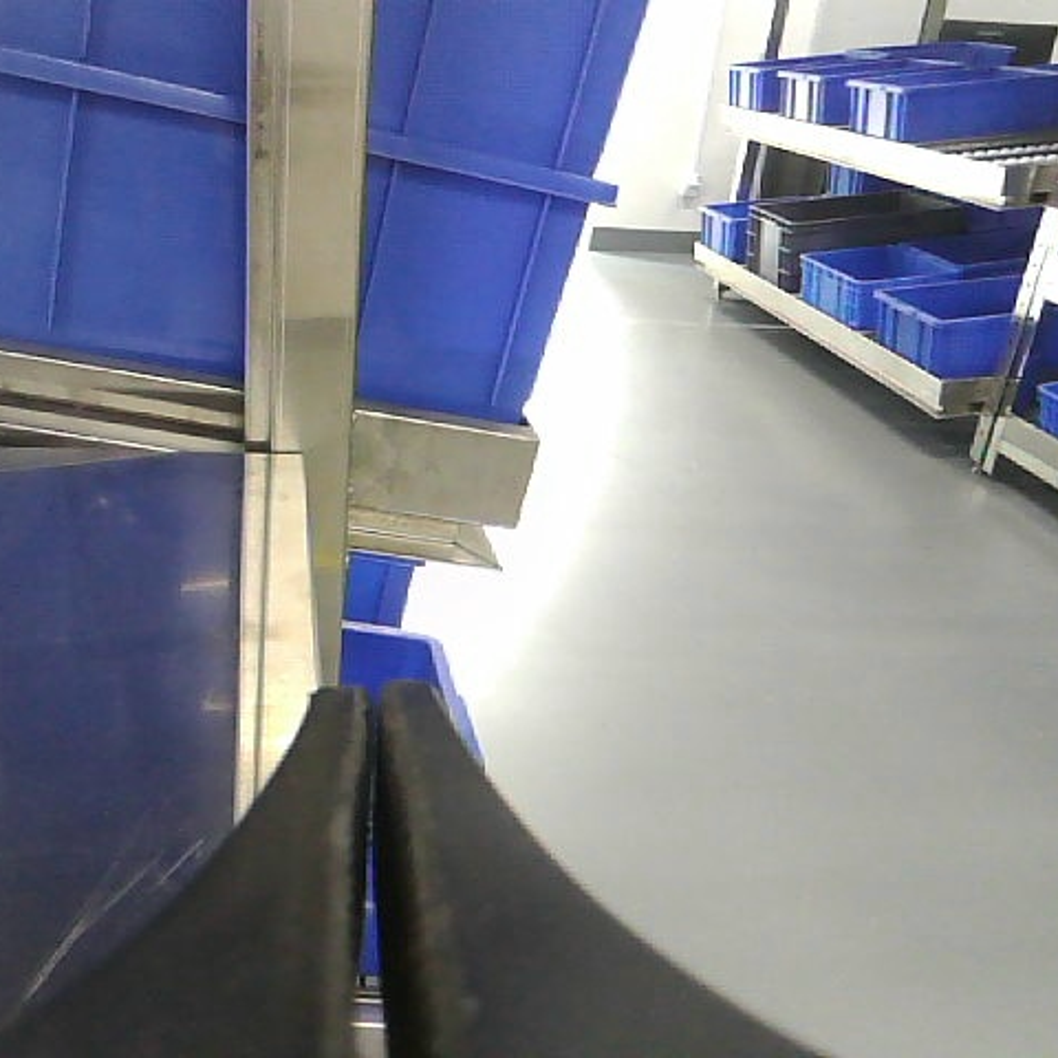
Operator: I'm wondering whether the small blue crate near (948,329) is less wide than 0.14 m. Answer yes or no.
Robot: No
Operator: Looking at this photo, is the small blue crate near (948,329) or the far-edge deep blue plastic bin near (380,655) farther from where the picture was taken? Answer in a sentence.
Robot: Measured from the camera, the farther of the small blue crate near (948,329) and the far-edge deep blue plastic bin near (380,655) is the small blue crate.
